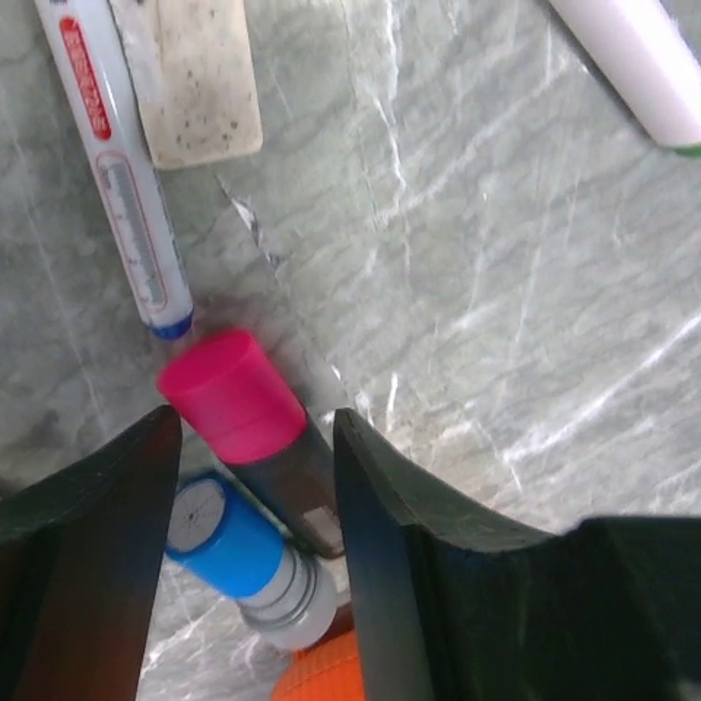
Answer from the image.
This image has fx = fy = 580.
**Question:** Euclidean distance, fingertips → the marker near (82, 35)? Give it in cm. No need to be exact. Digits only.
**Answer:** 9

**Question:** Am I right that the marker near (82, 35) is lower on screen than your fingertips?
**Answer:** no

